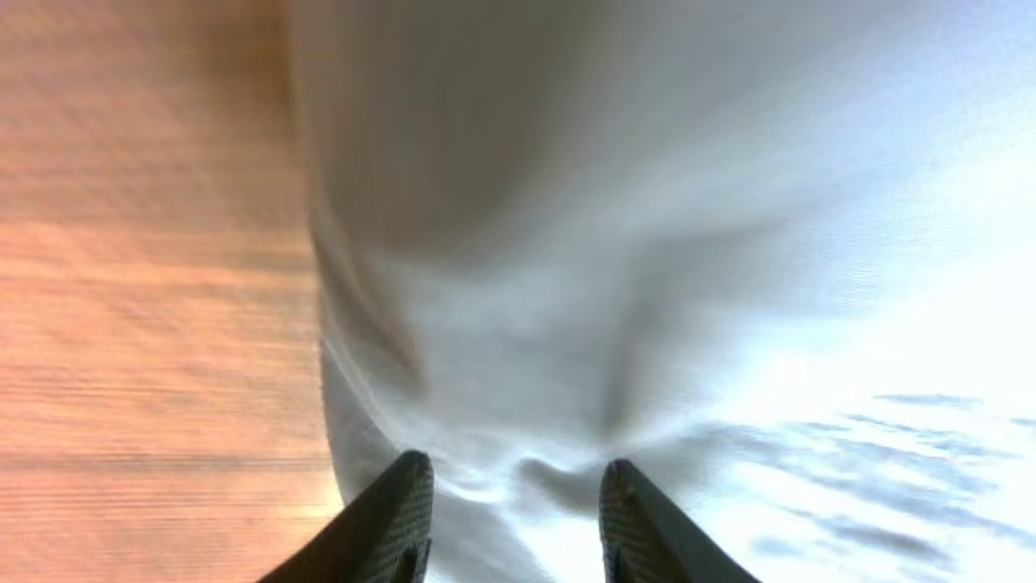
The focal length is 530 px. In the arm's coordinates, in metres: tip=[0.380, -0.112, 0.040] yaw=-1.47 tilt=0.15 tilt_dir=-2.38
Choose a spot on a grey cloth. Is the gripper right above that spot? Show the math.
Grey cloth: pixel (674, 204)
Where the gripper would land: (500, 335)
Offset right in the image ≈ 0.038 m
Offset up in the image ≈ 0.034 m
Image right, in the arm's axes = (cos(yaw), sin(yaw)) = (cos(-1.47), sin(-1.47)) = (0.101, -0.995)
Image up, in the arm's axes = (-sin(yaw), cos(yaw)) = (0.995, 0.101)
Move = offset right × image right + offset up × image up = 0.038 × (0.101, -0.995) + 0.034 × (0.995, 0.101) = (0.038, -0.034) m
Goal = tip + move = (0.380, -0.112) + (0.038, -0.034) = (0.418, -0.146) m
Length of the move = √(0.038² + (-0.034)²) = 0.051 m
Lined up (within 0.02 m)? 0.051 ≥ 0.02, so no
